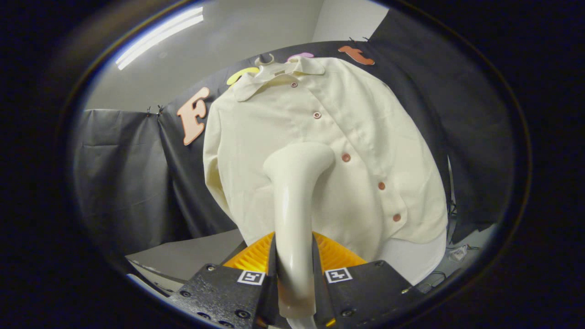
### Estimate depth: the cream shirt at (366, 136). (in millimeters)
237 millimeters

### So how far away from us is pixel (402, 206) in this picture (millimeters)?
198 millimeters

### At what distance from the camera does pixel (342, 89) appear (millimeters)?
262 millimeters

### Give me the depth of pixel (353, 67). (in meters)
0.281 meters

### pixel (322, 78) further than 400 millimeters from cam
No

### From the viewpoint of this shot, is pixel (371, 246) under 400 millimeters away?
Yes

